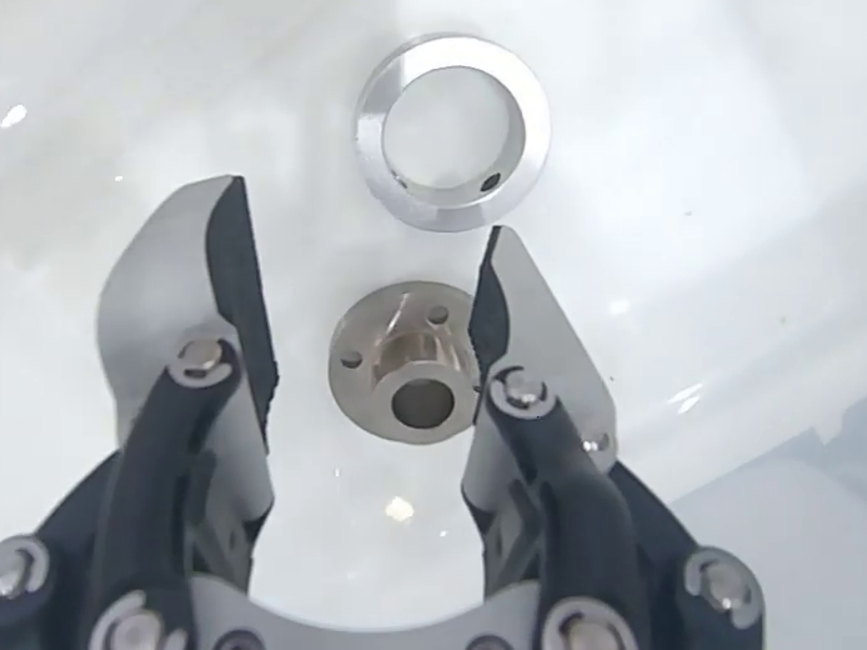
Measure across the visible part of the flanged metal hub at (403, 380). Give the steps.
Actual size ~ 4.7 cm
Opposite edges: (394, 283), (409, 444)
Size in the image = sqrt((409 - 394)**2 + (444 - 283)**2) = 162 px
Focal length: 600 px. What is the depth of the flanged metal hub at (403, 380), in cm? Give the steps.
Distance = focal length * actual size / size in the image = 600 * 4.7 / 162 = 17.4 cm
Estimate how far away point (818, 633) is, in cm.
22.7
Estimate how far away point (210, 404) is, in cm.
8.1
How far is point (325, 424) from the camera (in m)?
0.20
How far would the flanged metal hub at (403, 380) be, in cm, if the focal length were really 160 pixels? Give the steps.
Distance = focal length * actual size / size in the image = 160 * 4.7 / 162 = 4.6 cm
